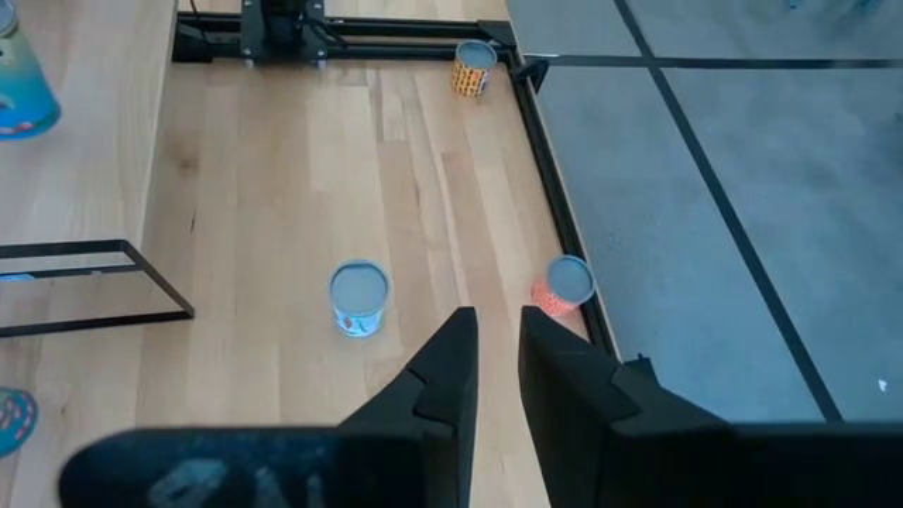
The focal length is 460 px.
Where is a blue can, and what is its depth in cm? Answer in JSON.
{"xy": [359, 282], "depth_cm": 49.2}
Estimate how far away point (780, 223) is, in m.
1.927
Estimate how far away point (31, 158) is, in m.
0.414
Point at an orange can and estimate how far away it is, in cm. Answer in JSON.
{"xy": [474, 55], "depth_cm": 71.2}
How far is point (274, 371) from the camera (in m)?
0.511
